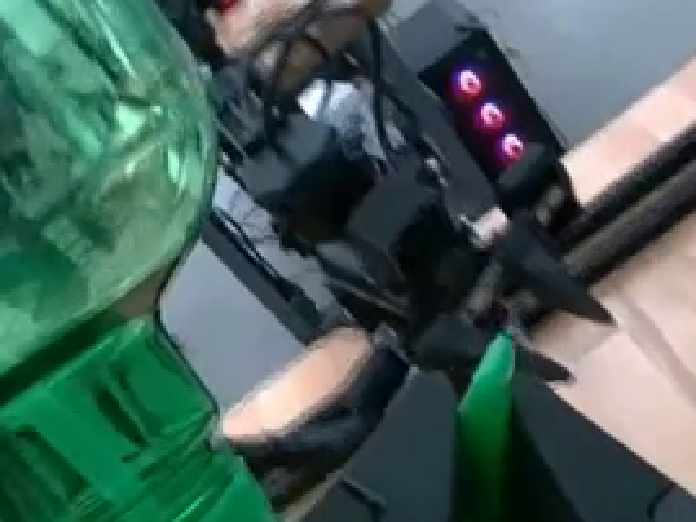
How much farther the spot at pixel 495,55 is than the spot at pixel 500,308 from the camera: 1835 mm.
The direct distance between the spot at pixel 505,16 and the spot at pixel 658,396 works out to 3264 mm.
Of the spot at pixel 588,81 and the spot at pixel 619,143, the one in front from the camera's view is the spot at pixel 619,143.
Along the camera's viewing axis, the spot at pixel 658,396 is 557 mm out.
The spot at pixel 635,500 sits 70 mm from the camera.
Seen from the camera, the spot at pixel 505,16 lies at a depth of 3579 mm.
